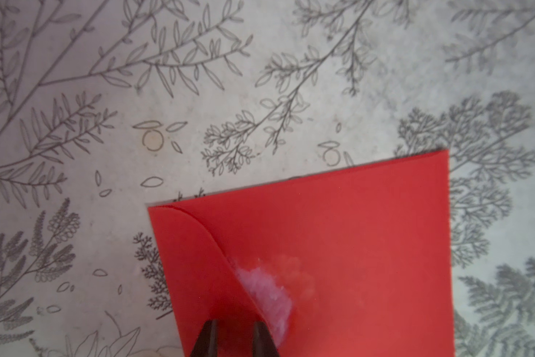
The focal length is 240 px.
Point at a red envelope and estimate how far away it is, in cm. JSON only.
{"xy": [333, 242], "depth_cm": 9.3}
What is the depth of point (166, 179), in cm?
8.7
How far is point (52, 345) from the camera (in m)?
0.099
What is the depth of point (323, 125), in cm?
8.4
